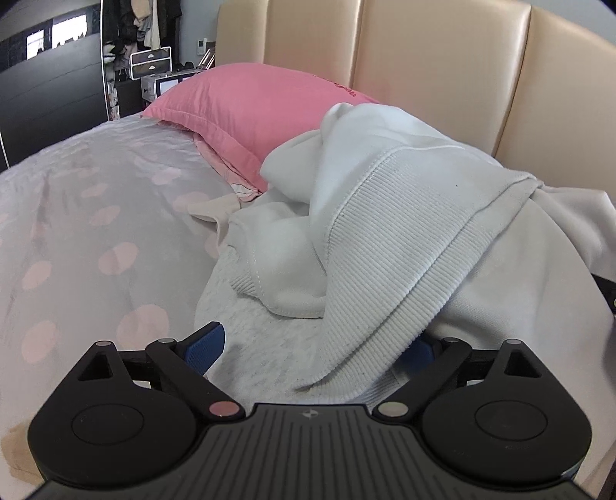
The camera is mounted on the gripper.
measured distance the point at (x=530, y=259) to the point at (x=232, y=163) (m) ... 0.551
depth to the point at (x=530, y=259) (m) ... 0.110
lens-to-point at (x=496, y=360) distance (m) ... 0.074
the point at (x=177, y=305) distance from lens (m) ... 0.316
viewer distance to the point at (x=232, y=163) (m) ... 0.552
